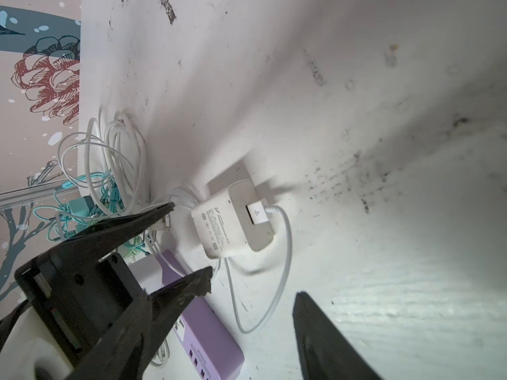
If the photo were rotated 90 degrees clockwise, which would be further right: the chunky white plug block at pixel x=228, y=230 or the lilac plastic power strip?
Answer: the chunky white plug block
Which is nearer to bumping into the bottom border of the picture: the lilac plastic power strip or the chunky white plug block at pixel x=228, y=230?
Answer: the lilac plastic power strip
